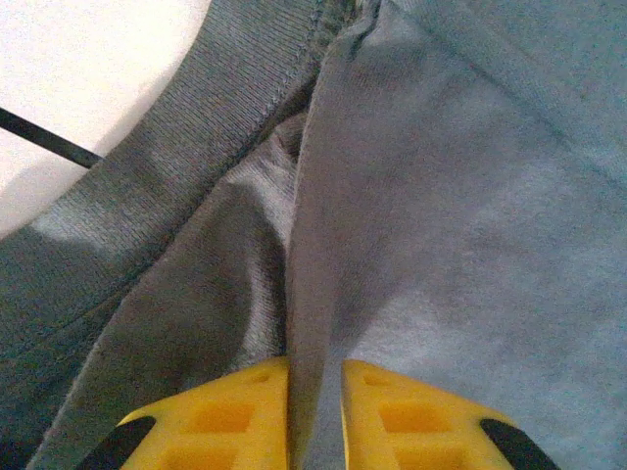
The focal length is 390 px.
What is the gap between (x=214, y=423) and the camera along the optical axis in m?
0.072

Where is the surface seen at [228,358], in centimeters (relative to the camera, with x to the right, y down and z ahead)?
(-2.0, 2.9, 9.2)

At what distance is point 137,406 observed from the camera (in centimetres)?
8.9

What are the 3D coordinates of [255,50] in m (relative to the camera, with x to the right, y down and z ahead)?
(-0.014, -0.047, 0.097)

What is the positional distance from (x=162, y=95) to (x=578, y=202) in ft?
0.404

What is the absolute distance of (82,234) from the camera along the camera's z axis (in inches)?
3.62

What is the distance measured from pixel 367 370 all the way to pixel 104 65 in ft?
0.300

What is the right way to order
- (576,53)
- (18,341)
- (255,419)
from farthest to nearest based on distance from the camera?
(576,53), (18,341), (255,419)

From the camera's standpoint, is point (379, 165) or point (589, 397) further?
point (589, 397)

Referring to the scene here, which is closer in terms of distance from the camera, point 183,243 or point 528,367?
point 183,243

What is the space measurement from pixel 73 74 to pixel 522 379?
0.149 m

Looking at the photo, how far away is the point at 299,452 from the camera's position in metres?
0.084

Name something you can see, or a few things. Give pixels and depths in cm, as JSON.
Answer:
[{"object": "t-shirt", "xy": [470, 196], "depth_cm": 10.8}]

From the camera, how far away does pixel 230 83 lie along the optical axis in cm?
9.7

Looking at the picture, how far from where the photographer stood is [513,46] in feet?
0.337

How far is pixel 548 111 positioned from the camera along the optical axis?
0.357 feet

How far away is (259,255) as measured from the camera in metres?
0.092

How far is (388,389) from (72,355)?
0.241 ft
